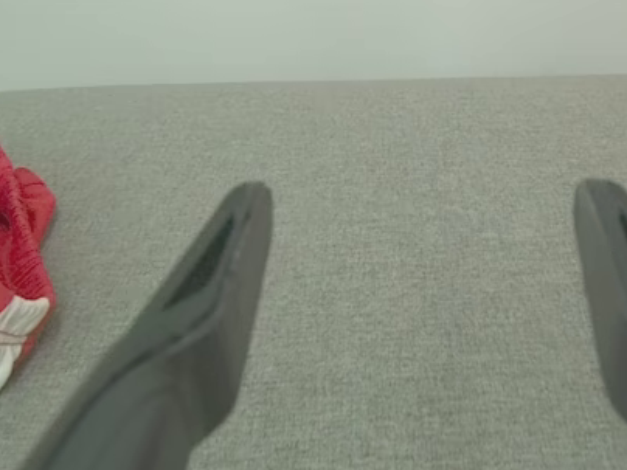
[request] point x=391, y=424 further from lens than point x=3, y=203
[reply] no
[request] Is point x=78, y=303 located more distant from the camera compared to point x=578, y=450?
[reply] yes
[request] Camera-to-point x=545, y=439 range?
[reply] approximately 0.225 metres
[request] Has point x=346, y=224 got more than 0.4 metres of space between it and the camera?
[reply] no
[request] how far away is point x=415, y=131 from the camera in this shot
[reply] approximately 0.388 metres
[request] What's the distance between point x=415, y=131 and point x=545, y=439?
[reply] approximately 0.202 metres
